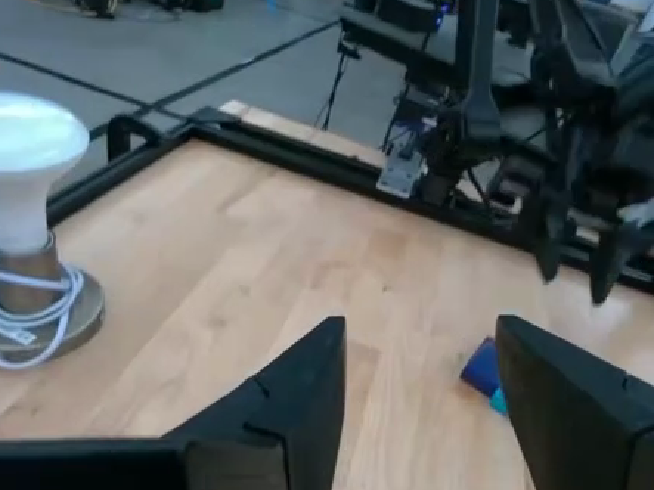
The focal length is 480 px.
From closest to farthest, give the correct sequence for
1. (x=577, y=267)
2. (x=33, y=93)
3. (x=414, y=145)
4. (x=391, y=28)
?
(x=577, y=267)
(x=414, y=145)
(x=391, y=28)
(x=33, y=93)

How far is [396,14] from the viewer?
1.06 meters

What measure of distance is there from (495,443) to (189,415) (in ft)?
0.82

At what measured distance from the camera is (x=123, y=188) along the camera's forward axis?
22.99 inches

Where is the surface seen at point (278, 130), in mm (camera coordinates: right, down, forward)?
(-76, -182, 775)

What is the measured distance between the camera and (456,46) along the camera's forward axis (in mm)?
617

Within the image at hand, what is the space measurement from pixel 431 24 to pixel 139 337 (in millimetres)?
936

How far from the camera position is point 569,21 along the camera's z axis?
47.2cm

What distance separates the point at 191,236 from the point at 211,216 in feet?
0.16

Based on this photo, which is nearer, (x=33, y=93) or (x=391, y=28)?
(x=391, y=28)

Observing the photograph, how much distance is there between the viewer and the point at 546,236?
0.40m

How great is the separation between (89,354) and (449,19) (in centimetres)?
105.3

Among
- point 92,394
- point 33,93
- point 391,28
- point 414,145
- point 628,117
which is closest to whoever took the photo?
point 92,394

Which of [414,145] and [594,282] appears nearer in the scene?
[594,282]

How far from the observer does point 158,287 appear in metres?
0.47

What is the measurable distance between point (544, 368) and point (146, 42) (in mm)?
4132

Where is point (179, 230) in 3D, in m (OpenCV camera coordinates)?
(-0.160, -0.015, 0.541)

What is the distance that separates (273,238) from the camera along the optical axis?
1.854ft

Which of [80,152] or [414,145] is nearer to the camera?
[80,152]

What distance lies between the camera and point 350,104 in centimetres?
344.1

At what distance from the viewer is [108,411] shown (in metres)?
0.36

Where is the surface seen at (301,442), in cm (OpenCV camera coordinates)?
(-0.3, 2.8, 6.7)

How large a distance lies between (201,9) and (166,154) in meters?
4.67
